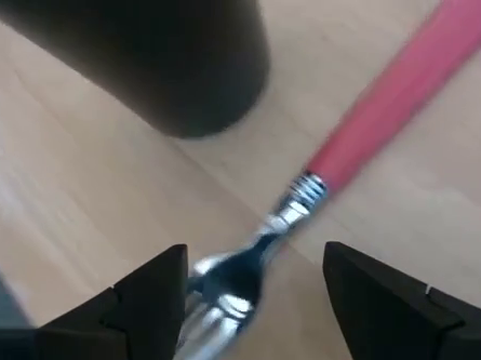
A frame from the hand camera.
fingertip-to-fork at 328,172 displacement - right by 24 millimetres; up by 23 millimetres; forward by 14 millimetres
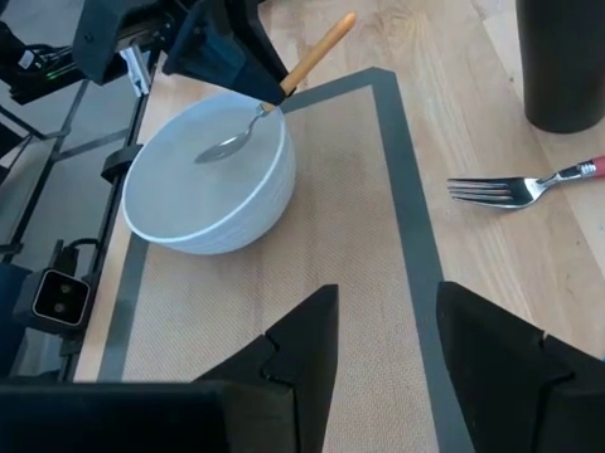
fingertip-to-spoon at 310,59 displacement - left by 35 millimetres; up by 66 millimetres; forward by 196 millimetres
